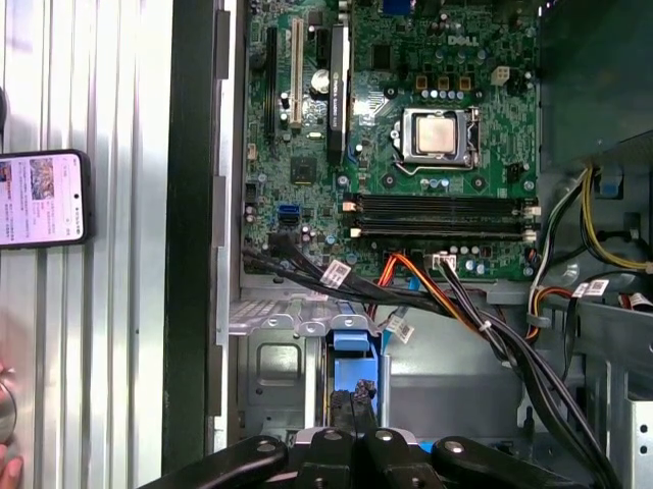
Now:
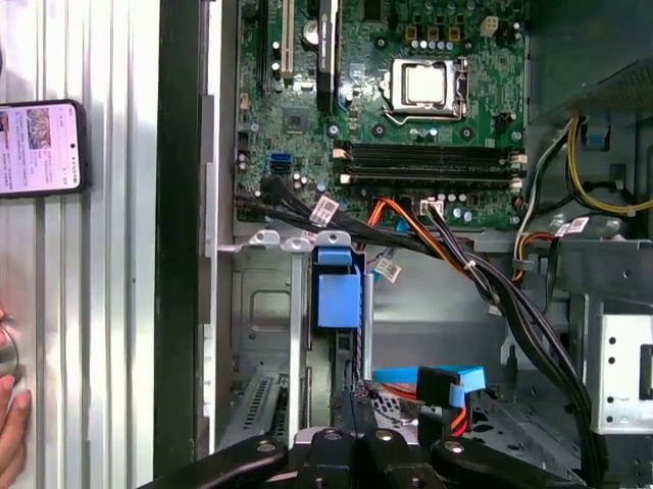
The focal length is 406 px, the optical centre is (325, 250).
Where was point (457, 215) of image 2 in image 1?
[469, 267]
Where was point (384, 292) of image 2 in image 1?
[395, 345]
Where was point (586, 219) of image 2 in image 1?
[605, 281]
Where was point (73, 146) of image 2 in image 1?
[77, 196]
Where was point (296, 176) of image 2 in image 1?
[305, 229]
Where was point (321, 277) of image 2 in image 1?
[337, 362]
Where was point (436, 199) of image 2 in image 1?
[448, 252]
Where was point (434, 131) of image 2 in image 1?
[445, 182]
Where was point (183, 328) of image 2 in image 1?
[192, 422]
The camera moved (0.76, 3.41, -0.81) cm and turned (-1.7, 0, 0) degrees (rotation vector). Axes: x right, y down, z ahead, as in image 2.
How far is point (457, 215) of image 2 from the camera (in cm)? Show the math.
Same point in image 1: (469, 267)
Lens distortion: small
With the camera's turn undone = (469, 267) rotated by (1.7, 0, 0) degrees = (469, 255)
Disparity in y = 255 − 215 = 40 px
Pixels from centre = 255 − 250 = 5 px
Depth = (focal length × move down − pixels from centre × move ahead) ÷ disparity = (406 × 3.41 − 5 × (-0.81)) ÷ 40 = (1384.46 − (-4.05)) ÷ 40 = 1388.51 ÷ 40 = 34.7 cm
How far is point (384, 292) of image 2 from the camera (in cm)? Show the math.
Same point in image 1: (395, 345)
Lens distortion: small
With the camera's turn undone = (395, 345) rotated by (1.7, 0, 0) degrees = (395, 332)
Disparity in y = 332 − 292 = 40 px
Pixels from centre = 332 − 250 = 82 px
Depth = (focal length × move down − pixels from centre × move ahead) ÷ disparity = (406 × 3.41 − 82 × (-0.81)) ÷ 40 = (1384.46 − (-66.42)) ÷ 40 = 1450.88 ÷ 40 = 36.3 cm
